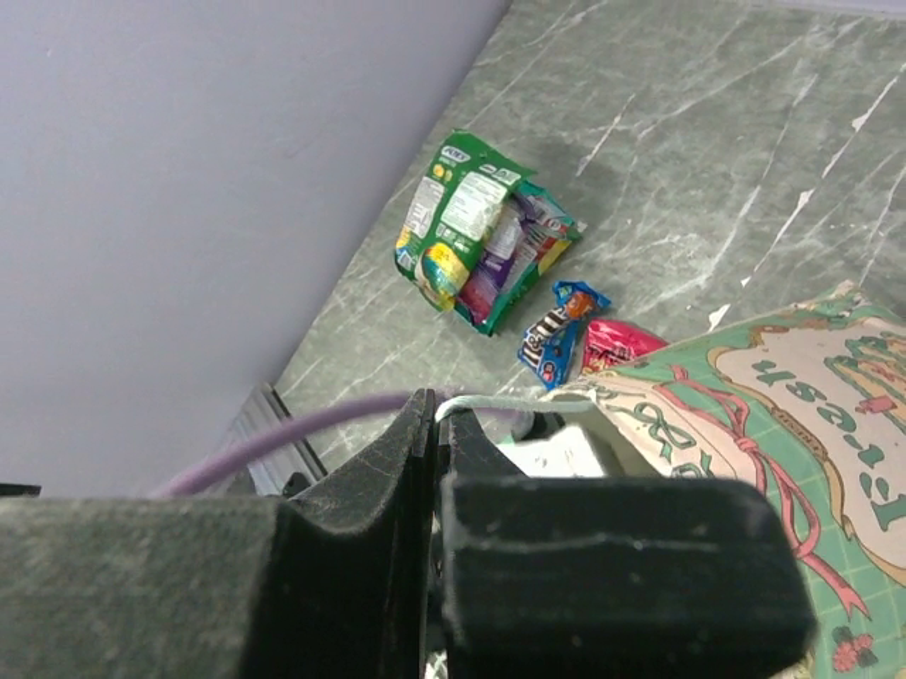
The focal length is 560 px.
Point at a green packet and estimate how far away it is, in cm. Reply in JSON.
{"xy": [467, 184], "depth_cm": 54.9}
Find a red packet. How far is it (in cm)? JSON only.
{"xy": [615, 343], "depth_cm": 51.7}
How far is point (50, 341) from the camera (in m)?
0.673
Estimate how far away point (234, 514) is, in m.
0.034
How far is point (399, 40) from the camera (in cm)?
74.5
